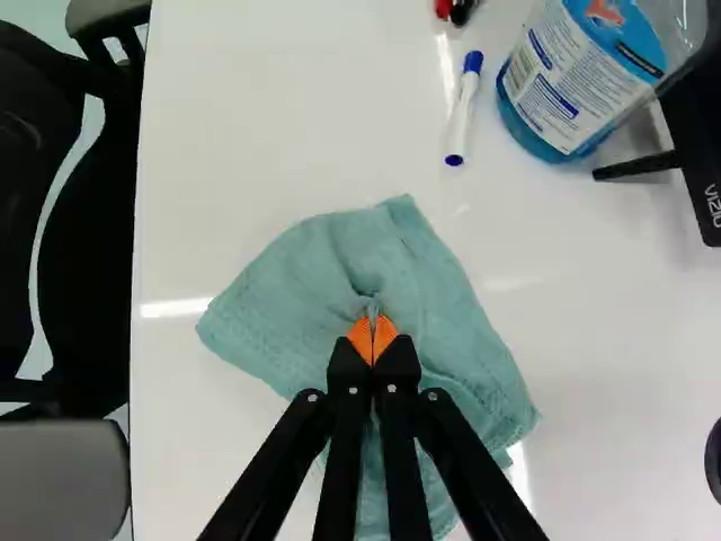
The spot at pixel (114, 446) is less than 0.34 metres from camera, true? Return a boolean.
Answer: True
The spot at pixel (409, 222) is less than 0.3 metres from camera, true? Return a boolean.
Answer: True
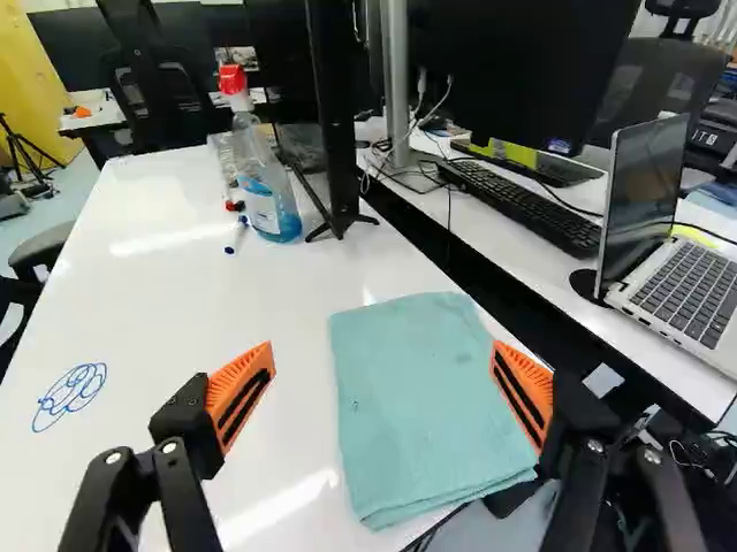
The spot at pixel (667, 252) is less than 1.1 metres from camera, true? Return a boolean.
Answer: True
The spot at pixel (412, 343) is less than 0.2 metres from camera, true? Return a boolean.
Answer: False
